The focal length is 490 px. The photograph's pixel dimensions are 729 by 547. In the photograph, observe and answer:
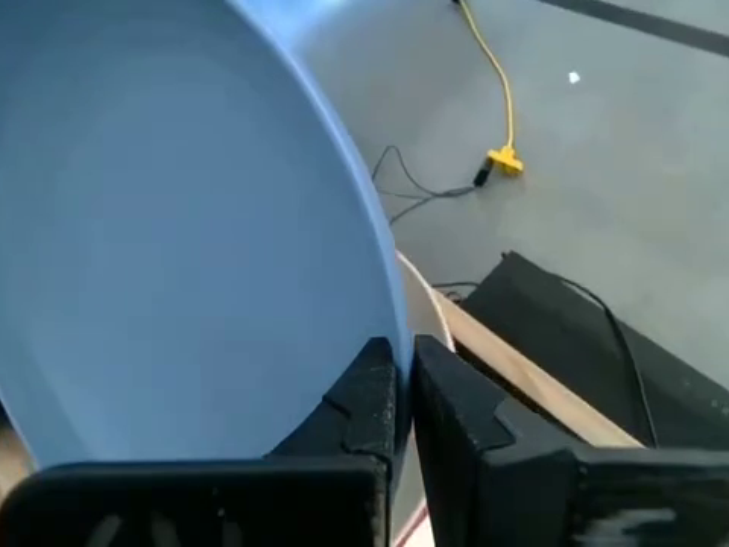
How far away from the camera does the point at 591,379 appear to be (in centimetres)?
71.8

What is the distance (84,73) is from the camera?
5.54 inches

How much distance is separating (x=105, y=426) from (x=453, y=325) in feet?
1.009

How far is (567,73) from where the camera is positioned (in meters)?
1.608

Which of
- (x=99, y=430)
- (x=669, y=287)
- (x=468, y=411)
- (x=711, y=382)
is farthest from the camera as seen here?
(x=669, y=287)

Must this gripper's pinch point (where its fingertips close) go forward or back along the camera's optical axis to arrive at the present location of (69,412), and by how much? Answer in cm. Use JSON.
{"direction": "forward", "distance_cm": 7.3}

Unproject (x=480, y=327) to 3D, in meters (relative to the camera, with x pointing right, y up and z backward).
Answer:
(0.100, -0.046, -0.426)

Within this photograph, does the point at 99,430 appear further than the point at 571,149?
No

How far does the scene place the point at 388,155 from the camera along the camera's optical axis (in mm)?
1677

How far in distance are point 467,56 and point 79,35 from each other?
1.838 meters

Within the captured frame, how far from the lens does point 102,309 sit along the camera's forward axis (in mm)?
172

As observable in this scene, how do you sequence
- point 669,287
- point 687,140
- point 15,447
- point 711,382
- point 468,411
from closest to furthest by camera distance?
1. point 468,411
2. point 15,447
3. point 711,382
4. point 669,287
5. point 687,140

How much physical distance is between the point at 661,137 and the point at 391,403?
5.378 ft

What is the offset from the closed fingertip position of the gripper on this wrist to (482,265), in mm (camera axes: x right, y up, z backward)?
(326, 43, -1299)

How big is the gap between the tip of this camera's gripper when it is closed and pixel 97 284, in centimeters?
11.9

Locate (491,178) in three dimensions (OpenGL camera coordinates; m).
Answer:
(0.390, 0.293, -1.523)

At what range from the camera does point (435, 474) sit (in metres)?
0.081

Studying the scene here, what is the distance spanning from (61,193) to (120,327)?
0.050 m

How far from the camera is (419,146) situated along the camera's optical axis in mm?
1656

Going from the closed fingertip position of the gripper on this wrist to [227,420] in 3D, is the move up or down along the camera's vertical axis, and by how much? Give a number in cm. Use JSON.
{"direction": "down", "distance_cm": 2.6}

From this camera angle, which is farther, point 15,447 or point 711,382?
point 711,382

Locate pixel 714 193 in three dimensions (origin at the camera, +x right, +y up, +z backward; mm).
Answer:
(922, 210, -1302)

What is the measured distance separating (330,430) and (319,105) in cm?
6.3

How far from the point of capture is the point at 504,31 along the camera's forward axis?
177.3 centimetres

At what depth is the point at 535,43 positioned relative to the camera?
170.8cm

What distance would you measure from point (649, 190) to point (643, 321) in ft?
1.257

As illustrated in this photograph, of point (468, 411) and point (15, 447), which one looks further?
point (15, 447)
